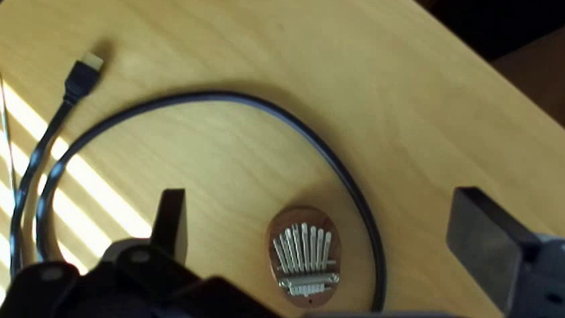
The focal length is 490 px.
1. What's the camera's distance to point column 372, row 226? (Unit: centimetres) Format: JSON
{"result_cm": 35.1}
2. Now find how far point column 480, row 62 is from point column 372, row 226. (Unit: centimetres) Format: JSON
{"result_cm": 14.0}
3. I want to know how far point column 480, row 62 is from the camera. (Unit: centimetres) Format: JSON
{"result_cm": 36.6}
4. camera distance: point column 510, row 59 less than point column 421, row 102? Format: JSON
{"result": false}
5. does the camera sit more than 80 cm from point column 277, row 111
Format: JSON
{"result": false}
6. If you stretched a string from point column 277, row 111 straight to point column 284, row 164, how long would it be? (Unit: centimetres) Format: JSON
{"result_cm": 3.9}
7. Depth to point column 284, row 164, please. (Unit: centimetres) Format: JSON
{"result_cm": 36.1}
